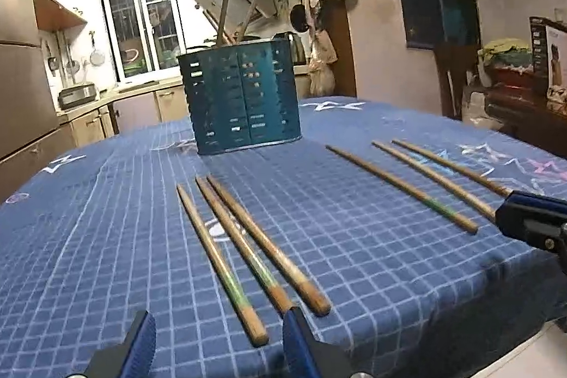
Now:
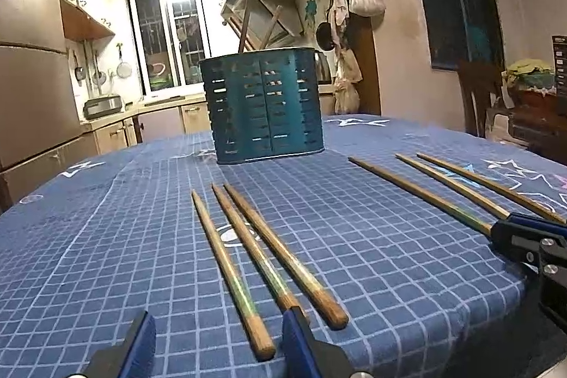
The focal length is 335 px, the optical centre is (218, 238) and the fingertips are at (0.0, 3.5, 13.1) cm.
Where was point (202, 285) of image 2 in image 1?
[196, 280]
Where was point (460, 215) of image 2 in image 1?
[433, 204]
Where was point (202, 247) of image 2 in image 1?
[193, 243]
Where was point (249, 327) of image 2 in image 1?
[243, 317]
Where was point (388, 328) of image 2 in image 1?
[365, 313]
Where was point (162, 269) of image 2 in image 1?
[157, 266]
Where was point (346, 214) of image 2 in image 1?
[326, 205]
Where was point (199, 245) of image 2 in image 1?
[190, 240]
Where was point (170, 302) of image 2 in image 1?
[169, 297]
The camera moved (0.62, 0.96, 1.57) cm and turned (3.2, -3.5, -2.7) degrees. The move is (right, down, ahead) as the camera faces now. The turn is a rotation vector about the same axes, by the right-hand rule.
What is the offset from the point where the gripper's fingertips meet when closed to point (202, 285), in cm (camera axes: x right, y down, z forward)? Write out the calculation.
Same point in image 1: (196, 280)
Lens distortion: small
Corrected for the turn = (196, 280) rotated by (-3.2, 3.5, 2.7) degrees = (214, 298)
Disparity in y = 298 − 285 = 13 px
Pixels from centre = 298 − 238 = 60 px
Depth = (focal length × move down − pixels from centre × move ahead) ÷ disparity = (335 × 0.96 − 60 × 1.57) ÷ 13 = (321.6 − 94.2) ÷ 13 = 227.4 ÷ 13 = 17.5 cm
Right of the camera = (x − centre x) × depth ÷ focal length = (202 − 218) × 17.5 ÷ 335 = -0.8 cm
Down from the camera = (y − centre y) × depth ÷ focal length = (285 − 238) × 17.5 ÷ 335 = 2.5 cm
From the fingertips = (right, down, depth) − fingertips = (-0.8, 2.5, 17.5) − (0.0, 3.5, 13.1) = (-0.8, -1.0, 4.4) cm
Would closing now pinch that exact spot? no
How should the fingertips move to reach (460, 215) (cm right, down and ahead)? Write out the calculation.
Same point in image 1: (433, 204)
Lens distortion: noticeable, but triangulation still works here
Corrected for the turn = (433, 204) rotated by (-3.2, 3.5, 2.7) degrees = (463, 233)
Disparity in y = 233 − 215 = 18 px
Pixels from centre = 233 − 238 = -5 px
Depth = (focal length × move down − pixels from centre × move ahead) ÷ disparity = (335 × 0.96 − (-5) × 1.57) ÷ 18 = (321.6 − (-7.85)) ÷ 18 = 329.45 ÷ 18 = 18.3 cm
Right of the camera ≈ 16.5 cm
Down from the camera ≈ -1.5 cm
From the fingertips = (right, down, depth) − fingertips = (16.5, -1.5, 18.3) − (0.0, 3.5, 13.1) = (16.5, -5.0, 5.2) cm
Would closing now pinch that exact spot? no
